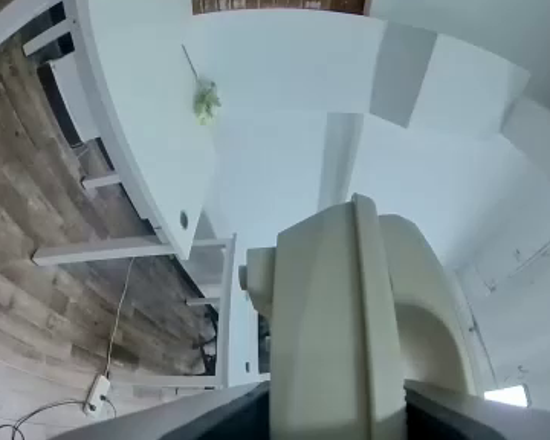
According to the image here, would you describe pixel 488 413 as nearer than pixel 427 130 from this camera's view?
Yes

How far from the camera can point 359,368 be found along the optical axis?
70 mm

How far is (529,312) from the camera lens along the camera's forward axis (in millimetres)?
1033

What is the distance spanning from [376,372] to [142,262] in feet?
6.481

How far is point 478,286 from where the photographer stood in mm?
1594

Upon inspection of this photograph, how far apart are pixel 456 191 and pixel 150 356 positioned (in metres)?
2.483

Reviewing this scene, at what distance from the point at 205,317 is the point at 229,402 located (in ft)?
9.263

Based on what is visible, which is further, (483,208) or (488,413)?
(483,208)

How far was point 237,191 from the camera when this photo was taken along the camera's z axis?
148.7cm

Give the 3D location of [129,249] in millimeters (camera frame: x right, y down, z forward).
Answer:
(-499, 82, 754)

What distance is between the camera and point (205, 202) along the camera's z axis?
1549mm

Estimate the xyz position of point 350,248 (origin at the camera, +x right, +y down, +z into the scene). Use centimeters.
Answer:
(3.3, 1.2, 9.7)

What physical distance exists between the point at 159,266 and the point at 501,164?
262.5 centimetres

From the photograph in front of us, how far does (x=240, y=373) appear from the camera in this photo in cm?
112.6

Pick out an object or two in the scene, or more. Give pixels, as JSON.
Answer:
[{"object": "white table", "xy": [144, 80]}]

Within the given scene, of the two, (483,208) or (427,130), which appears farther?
(483,208)

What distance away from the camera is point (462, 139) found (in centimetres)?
98.0

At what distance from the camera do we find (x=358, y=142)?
1.094 m
